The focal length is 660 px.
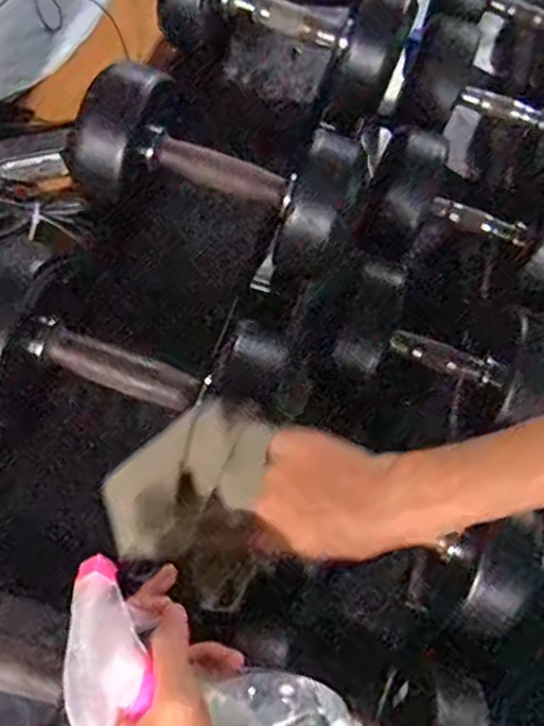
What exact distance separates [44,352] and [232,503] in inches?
7.74

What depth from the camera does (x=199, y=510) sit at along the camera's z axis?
430 millimetres

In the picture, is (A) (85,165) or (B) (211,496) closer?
(B) (211,496)

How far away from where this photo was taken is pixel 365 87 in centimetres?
65.2

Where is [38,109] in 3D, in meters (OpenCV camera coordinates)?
(-0.290, -0.315, 0.804)

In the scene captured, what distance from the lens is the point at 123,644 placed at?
346 mm

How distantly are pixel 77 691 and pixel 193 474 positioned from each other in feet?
0.454

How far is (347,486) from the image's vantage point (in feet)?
1.393

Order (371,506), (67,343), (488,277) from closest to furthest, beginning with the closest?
(371,506) < (67,343) < (488,277)

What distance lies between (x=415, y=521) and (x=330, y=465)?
0.062 meters

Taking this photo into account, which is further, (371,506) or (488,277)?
(488,277)

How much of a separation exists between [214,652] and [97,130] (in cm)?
42.2

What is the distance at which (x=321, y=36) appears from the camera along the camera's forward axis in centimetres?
67.2

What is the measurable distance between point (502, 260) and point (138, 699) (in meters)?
0.754

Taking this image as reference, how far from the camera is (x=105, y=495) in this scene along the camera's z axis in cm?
42.7

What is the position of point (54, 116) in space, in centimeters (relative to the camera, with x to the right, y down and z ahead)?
(-26.8, -30.5, 79.9)

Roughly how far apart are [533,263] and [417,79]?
0.324m

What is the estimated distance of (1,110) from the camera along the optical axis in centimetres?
79.9

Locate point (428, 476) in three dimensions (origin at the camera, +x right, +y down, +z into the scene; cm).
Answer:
(9.8, 6.9, 41.6)

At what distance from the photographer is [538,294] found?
93.9cm

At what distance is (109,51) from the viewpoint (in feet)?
2.648

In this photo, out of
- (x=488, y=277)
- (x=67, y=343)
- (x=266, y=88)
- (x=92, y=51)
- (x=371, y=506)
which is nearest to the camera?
(x=371, y=506)

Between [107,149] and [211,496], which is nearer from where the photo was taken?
[211,496]
